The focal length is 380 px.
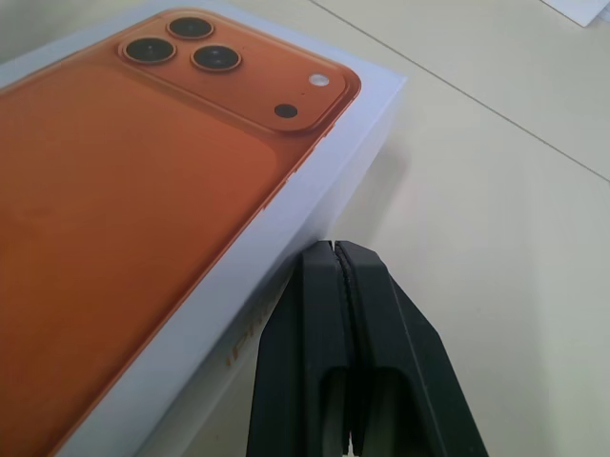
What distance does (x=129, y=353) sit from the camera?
0.207ft

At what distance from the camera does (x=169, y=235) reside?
3.00 inches

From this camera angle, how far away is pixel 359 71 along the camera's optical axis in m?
0.12

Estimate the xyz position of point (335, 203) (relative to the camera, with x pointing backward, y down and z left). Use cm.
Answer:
(-10.4, -0.7, -1.0)

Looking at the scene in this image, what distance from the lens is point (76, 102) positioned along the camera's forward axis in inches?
3.79

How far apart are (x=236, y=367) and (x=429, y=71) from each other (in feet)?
0.67

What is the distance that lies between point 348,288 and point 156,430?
0.04 m

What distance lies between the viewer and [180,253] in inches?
2.92

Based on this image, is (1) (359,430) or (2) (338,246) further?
(2) (338,246)

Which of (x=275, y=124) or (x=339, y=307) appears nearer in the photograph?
(x=339, y=307)

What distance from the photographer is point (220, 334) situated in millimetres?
67

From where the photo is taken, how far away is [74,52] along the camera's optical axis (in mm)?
108

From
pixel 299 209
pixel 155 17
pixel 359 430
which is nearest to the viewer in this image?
pixel 359 430

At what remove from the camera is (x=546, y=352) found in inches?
5.23

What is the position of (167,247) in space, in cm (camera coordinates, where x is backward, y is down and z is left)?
(-7.5, 0.4, 2.6)

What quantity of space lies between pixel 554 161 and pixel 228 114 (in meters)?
0.19

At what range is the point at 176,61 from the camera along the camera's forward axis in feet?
0.36

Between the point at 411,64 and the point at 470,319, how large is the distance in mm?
155

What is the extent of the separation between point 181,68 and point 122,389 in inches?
3.48

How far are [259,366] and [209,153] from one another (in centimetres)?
5.2

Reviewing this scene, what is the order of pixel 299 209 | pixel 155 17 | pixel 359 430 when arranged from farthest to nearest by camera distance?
pixel 155 17
pixel 299 209
pixel 359 430

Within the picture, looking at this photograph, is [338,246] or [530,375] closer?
[338,246]

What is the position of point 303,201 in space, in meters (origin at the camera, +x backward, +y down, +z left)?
(-0.086, -0.006, -0.001)
